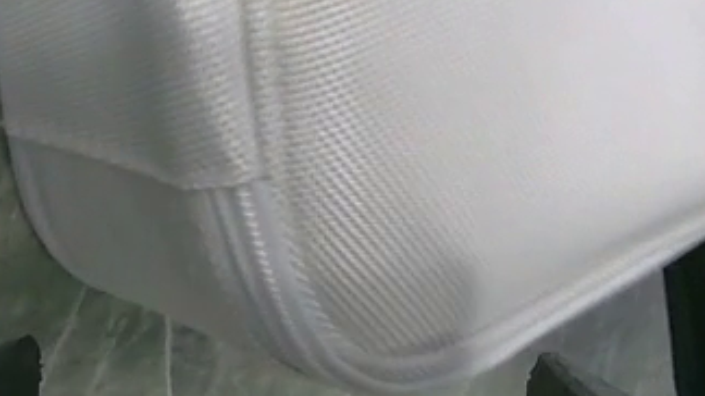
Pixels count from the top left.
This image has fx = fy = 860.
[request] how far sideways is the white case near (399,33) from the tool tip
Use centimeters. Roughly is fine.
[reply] Right: 2cm.
